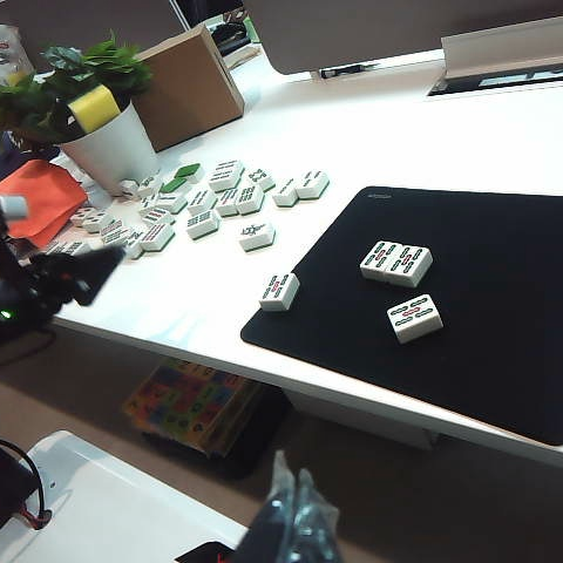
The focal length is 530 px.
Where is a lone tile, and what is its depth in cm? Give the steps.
Pixel: (280, 292)
Endpoints: (272, 310), (287, 274)
Apparent span = √((287 − 272)² + (310 − 274)²) = 39 px
True span ≈ 4.6 cm
Depth = focal length × true span ÷ apparent span = 530 × 4.6 ÷ 39 = 62.5 cm
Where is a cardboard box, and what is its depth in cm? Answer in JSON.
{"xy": [191, 82], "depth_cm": 108.5}
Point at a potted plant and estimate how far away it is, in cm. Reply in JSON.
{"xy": [120, 149], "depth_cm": 101.2}
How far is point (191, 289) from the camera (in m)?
0.713
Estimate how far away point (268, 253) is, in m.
0.711
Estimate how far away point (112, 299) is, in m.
0.766
